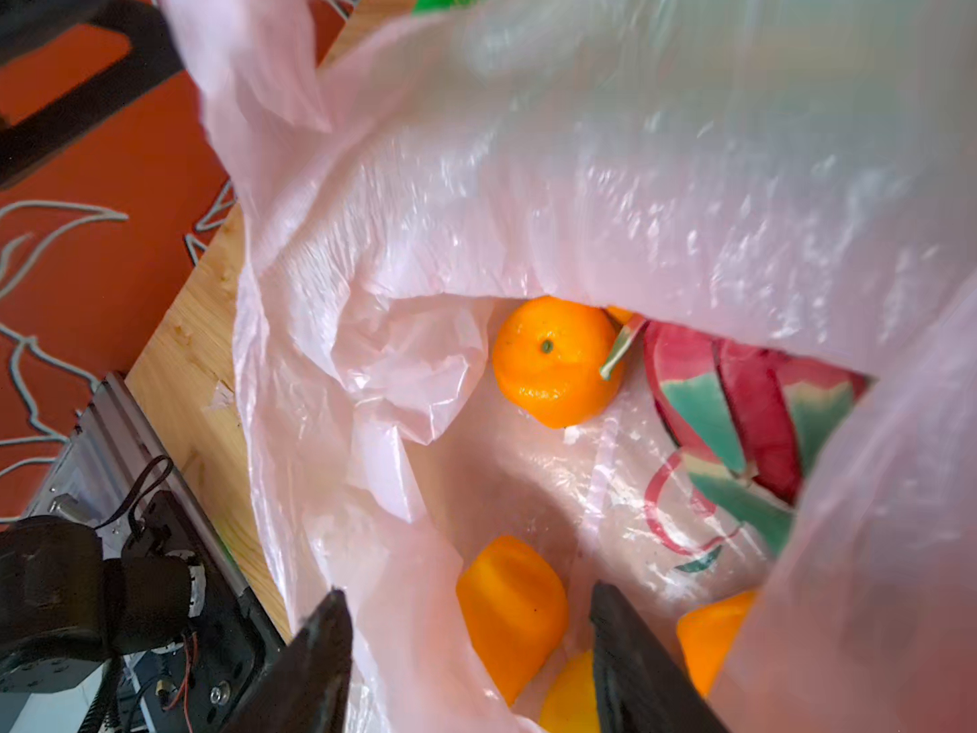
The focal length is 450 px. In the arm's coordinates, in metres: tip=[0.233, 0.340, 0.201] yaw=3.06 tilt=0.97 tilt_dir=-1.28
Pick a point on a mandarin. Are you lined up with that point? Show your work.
Mandarin: pixel (555, 359)
Going straight down, the gripper lands at: (625, 577)
Error right in the image ≈ -0.014 m
Error up in the image ≈ 0.102 m
Image right, in the arm's axes = (cos(yaw), sin(yaw)) = (cos(3.06), sin(3.06)) = (-0.997, 0.082)
Image up, in the arm's axes = (-sin(yaw), cos(yaw)) = (-0.082, -0.997)
Move = error right × image right + error up × image up = -0.014 × (-0.997, 0.082) + 0.102 × (-0.082, -0.997) = (0.006, -0.103) m
Goal = tip + move = (0.233, 0.340) + (0.006, -0.103) = (0.239, 0.237) m
Length of the move = √(0.006² + (-0.103)²) = 0.103 m
Lined up (within 0.02 m)? 0.103 ≥ 0.02, so no
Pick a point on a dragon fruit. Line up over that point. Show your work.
Dragon fruit: pixel (750, 408)
Going straight down, the gripper lands at: (625, 577)
Error right in the image ≈ 0.068 m
Error up in the image ≈ 0.057 m
Image right, in the arm's axes = (cos(yaw), sin(yaw)) = (cos(3.06), sin(3.06)) = (-0.997, 0.082)
Image up, in the arm's axes = (-sin(yaw), cos(yaw)) = (-0.082, -0.997)
Move = error right × image right + error up × image up = 0.068 × (-0.997, 0.082) + 0.057 × (-0.082, -0.997) = (-0.072, -0.051) m
Goal = tip + move = (0.233, 0.340) + (-0.072, -0.051) = (0.161, 0.289) m
Length of the move = √((-0.072)² + (-0.051)²) = 0.088 m
Lined up already (within 0.02 m)? 0.088 ≥ 0.02, so no
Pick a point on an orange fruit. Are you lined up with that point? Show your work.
Orange fruit: pixel (513, 610)
Going straight down, the gripper lands at: (625, 577)
Error right in the image ≈ -0.042 m
Error up in the image ≈ -0.011 m
Image right, in the arm's axes = (cos(yaw), sin(yaw)) = (cos(3.06), sin(3.06)) = (-0.997, 0.082)
Image up, in the arm's axes = (-sin(yaw), cos(yaw)) = (-0.082, -0.997)
Move = error right × image right + error up × image up = -0.042 × (-0.997, 0.082) + (-0.011) × (-0.082, -0.997) = (0.043, 0.008) m
Goal = tip + move = (0.233, 0.340) + (0.043, 0.008) = (0.276, 0.348) m
Length of the move = √(0.043² + 0.008²) = 0.044 m
Lined up (within 0.02 m)? 0.044 ≥ 0.02, so no
